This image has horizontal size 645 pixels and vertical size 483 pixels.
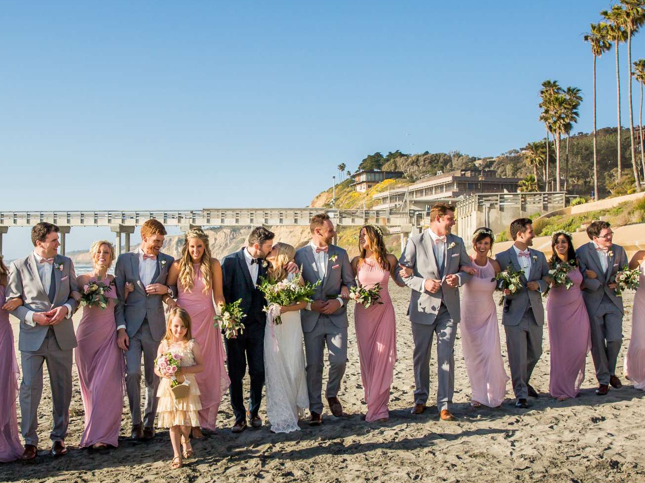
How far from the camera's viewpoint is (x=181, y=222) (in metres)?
77.2

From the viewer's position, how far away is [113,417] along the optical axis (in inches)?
283

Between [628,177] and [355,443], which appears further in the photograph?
[628,177]

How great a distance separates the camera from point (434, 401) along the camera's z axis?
30.7 feet

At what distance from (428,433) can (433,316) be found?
127 centimetres

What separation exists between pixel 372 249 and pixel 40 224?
3.56 meters

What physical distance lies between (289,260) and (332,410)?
68.9 inches

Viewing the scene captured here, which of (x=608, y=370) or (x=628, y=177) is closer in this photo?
(x=608, y=370)

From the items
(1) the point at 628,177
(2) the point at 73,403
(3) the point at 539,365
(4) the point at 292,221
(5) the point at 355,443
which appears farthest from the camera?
(4) the point at 292,221

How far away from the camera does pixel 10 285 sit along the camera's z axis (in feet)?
22.8

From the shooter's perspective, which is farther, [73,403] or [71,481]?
[73,403]

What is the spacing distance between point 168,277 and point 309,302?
4.96 feet

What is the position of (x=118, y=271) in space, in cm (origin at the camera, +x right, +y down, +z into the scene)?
(-207, 30, 754)

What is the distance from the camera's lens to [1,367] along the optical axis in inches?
271

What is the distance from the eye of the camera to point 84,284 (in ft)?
23.7

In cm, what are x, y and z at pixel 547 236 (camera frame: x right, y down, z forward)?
(1075, -19, 3847)

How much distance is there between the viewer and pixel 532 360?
903 cm

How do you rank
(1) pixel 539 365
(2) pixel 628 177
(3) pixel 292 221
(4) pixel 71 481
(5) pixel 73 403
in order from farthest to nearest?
1. (3) pixel 292 221
2. (2) pixel 628 177
3. (1) pixel 539 365
4. (5) pixel 73 403
5. (4) pixel 71 481

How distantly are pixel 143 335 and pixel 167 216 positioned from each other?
235ft

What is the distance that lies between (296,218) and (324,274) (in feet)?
230

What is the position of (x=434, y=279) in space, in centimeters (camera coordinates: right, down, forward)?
(117, 41, 824)

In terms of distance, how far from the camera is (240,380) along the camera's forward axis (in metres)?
8.34

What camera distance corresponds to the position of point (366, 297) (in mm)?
8312
